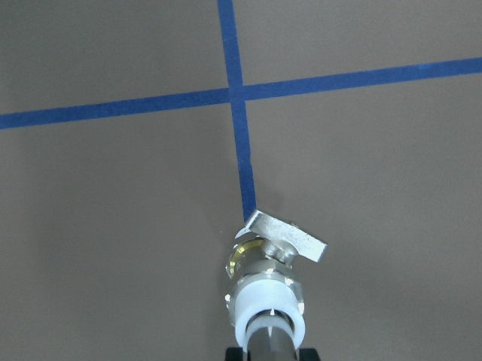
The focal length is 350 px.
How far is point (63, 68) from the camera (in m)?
0.233
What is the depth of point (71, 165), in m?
0.245
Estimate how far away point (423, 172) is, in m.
0.241
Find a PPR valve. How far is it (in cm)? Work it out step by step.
Location: (265, 297)
Endpoints: (257, 332), (284, 221)
Apparent size = sqrt((284 - 257)^2 + (332 - 221)^2) = 114 px
Actual size ≈ 6.6 cm
Depth = focal length * actual size / apparent size = 350 * 6.6 / 114 = 20.3 cm
